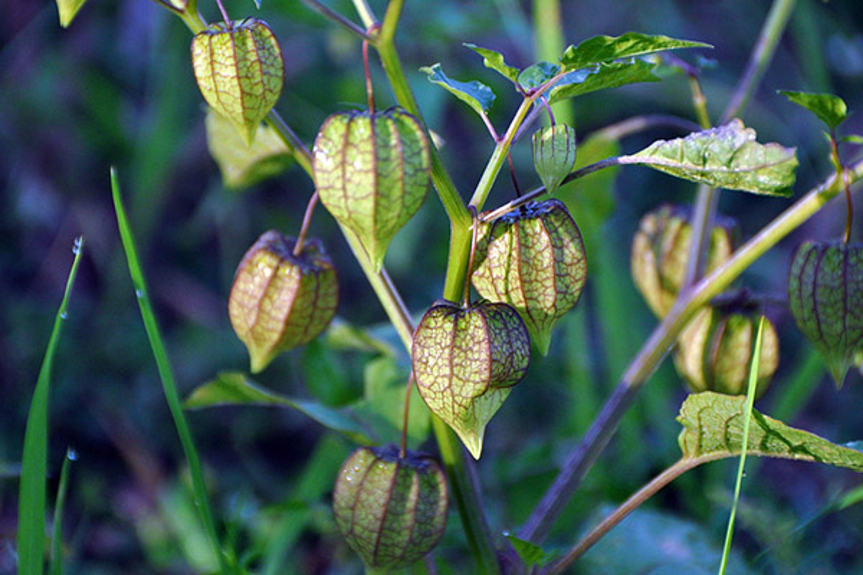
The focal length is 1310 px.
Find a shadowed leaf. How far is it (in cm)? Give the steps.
Pixel: (462, 89)
Edges: (420, 68), (491, 104)
Size in pixels = sqrt((491 - 420)^2 + (104 - 68)^2) = 80 px
Real size ≈ 1.6 cm
Depth = focal length * real size / size in pixels = 1310 * 1.6 / 80 = 26.2 cm
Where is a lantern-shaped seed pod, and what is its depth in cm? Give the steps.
Pixel: (373, 173)
Edges: (367, 112), (377, 269)
Size in pixels = sqrt((377 - 367)^2 + (269 - 112)^2) = 157 px
Real size ≈ 2.9 cm
Depth = focal length * real size / size in pixels = 1310 * 2.9 / 157 = 24.2 cm
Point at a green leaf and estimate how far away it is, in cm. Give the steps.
Pixel: (266, 397)
Edges: (200, 385), (373, 442)
Size in pixels = sqrt((373 - 200)^2 + (442 - 385)^2) = 182 px
Real size ≈ 4.3 cm
Depth = focal length * real size / size in pixels = 1310 * 4.3 / 182 = 31.0 cm
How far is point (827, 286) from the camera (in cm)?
28.4
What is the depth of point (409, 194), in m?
0.246
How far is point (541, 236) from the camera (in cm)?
26.3
